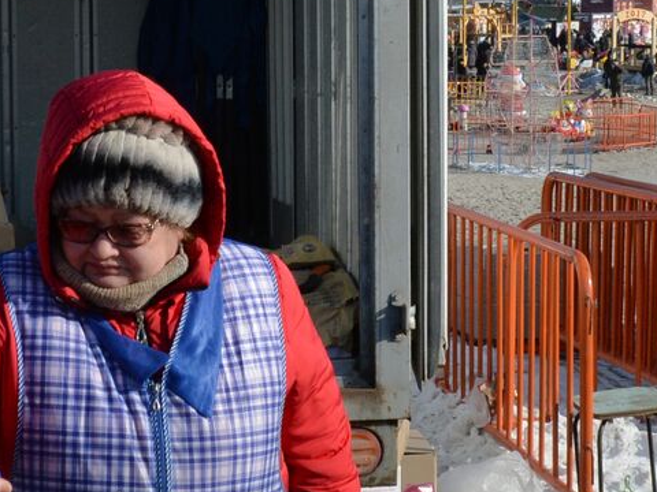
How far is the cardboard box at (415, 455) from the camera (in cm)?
592.2
